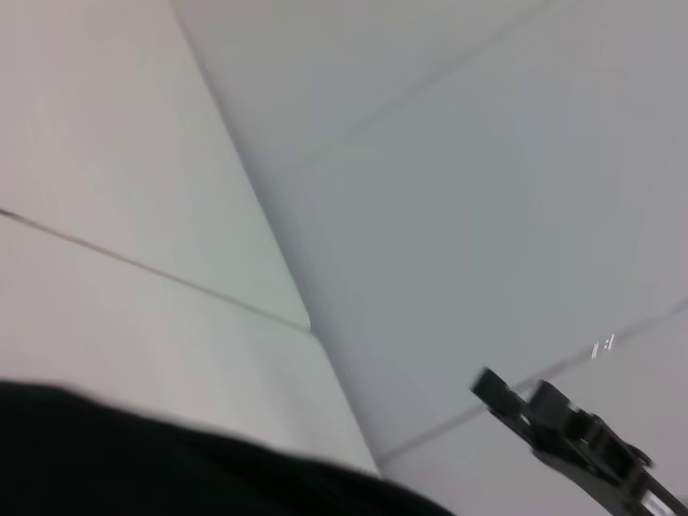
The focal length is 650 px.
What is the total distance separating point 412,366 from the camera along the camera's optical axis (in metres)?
0.745

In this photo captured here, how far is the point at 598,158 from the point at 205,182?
0.419 metres

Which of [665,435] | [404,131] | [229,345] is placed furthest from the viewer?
[404,131]

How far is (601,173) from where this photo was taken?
2.315ft

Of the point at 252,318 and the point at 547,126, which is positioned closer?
the point at 252,318

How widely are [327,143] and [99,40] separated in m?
0.297

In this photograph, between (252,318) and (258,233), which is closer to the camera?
(252,318)

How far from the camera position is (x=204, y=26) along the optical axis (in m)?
0.915

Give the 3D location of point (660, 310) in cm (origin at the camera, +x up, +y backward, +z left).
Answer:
(-4.9, -66.5, -32.5)

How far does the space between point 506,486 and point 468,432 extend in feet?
0.213

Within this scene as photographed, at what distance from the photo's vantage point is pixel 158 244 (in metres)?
0.513

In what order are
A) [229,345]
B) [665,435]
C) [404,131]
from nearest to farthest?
1. [229,345]
2. [665,435]
3. [404,131]

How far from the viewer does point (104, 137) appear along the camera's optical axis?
531 mm

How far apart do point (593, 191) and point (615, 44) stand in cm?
16.5

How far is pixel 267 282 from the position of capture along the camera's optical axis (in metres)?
0.693

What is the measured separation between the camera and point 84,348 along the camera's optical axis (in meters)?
0.362

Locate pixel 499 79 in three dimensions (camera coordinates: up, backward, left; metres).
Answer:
(0.211, -0.761, -0.187)

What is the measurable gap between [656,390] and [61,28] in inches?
25.57

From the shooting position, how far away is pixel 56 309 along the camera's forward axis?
0.360m

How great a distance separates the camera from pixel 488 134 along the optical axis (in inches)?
29.77

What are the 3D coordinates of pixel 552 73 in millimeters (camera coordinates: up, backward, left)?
(211, -740, -241)

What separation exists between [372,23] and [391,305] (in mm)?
357
